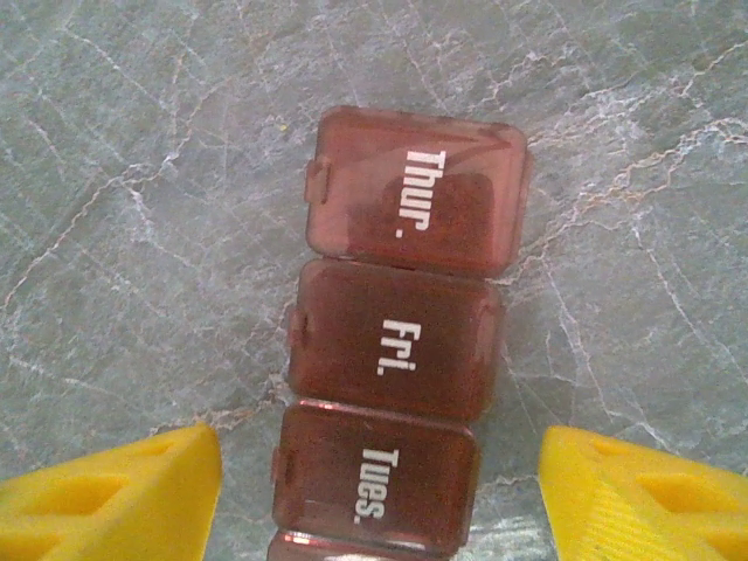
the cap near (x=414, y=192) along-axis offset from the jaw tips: 1.4 centimetres.
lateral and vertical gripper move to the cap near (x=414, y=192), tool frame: 0.6 centimetres to the right, then 5.0 centimetres up.
